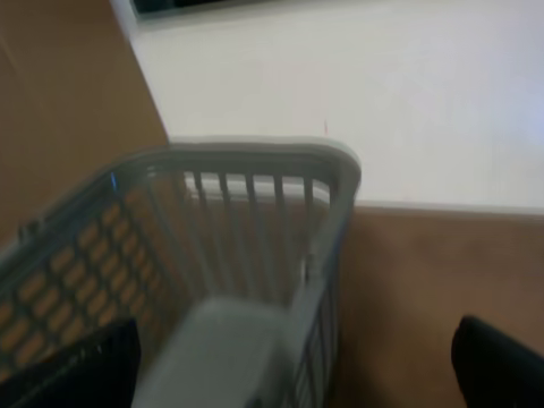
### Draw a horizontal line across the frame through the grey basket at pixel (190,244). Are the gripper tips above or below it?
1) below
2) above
1

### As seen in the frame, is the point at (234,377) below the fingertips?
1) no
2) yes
2

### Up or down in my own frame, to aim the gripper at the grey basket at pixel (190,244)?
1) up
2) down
2

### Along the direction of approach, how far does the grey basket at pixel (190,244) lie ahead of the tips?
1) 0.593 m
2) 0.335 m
2

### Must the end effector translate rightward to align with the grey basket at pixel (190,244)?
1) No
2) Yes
1

